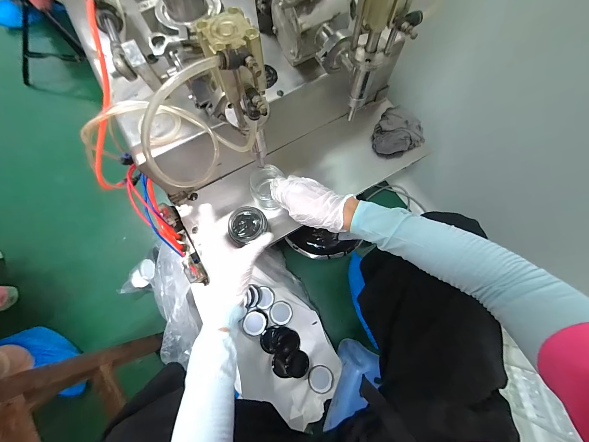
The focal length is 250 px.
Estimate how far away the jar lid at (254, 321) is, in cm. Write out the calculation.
Edge pixels: (254, 309), (254, 336)
Physical size: about 7.7 cm
Apparent size = 336 - 309 = 27 px
Depth = focal length * physical size / apparent size = 250 * 7.7 / 27 = 71.3 cm
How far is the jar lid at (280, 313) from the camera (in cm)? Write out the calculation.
Edge pixels: (280, 301), (280, 325)
Physical size: about 7.2 cm
Apparent size = 325 - 301 = 24 px
Depth = focal length * physical size / apparent size = 250 * 7.2 / 24 = 75.0 cm
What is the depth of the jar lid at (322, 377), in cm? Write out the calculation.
Edge pixels: (321, 364), (321, 394)
Physical size: about 8.0 cm
Apparent size = 394 - 364 = 30 px
Depth = focal length * physical size / apparent size = 250 * 8.0 / 30 = 66.7 cm
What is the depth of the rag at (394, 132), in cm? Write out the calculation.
Edge pixels: (371, 138), (424, 138)
Physical size: about 11.1 cm
Apparent size = 424 - 371 = 53 px
Depth = focal length * physical size / apparent size = 250 * 11.1 / 53 = 52.4 cm
